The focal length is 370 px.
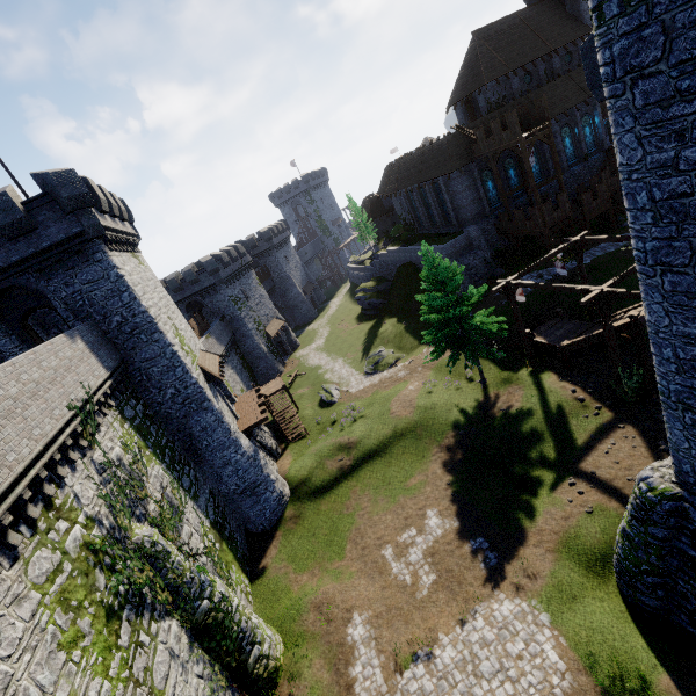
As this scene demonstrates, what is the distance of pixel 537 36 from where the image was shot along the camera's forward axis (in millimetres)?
40438

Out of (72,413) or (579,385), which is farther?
(579,385)

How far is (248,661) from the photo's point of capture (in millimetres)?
15001

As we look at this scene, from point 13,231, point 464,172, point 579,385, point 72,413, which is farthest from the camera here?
point 464,172

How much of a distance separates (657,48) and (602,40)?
1005 millimetres

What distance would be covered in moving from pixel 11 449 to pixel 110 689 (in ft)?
21.6

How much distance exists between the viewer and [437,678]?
44.2 feet

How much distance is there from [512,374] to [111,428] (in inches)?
950

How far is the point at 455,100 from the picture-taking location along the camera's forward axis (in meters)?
43.2

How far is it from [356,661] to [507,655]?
5.81m

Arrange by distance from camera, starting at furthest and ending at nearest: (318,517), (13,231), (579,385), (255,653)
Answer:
(318,517) > (579,385) > (13,231) > (255,653)

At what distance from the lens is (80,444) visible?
1338cm

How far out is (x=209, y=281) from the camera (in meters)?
44.0

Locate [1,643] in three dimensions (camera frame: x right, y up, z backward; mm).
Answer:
(-7067, -6016, -7627)

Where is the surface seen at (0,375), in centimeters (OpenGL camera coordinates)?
(-1032, -80, -1094)

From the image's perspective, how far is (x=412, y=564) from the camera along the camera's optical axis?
59.5ft

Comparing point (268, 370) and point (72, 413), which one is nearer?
point (72, 413)

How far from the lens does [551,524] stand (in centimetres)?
1651

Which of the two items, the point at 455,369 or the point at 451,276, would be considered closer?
the point at 451,276

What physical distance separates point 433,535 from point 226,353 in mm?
30989

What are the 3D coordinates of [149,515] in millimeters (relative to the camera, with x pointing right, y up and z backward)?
(-8148, -6845, -15256)

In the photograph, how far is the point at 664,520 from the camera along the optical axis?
10.6 m

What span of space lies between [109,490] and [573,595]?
17.6 m
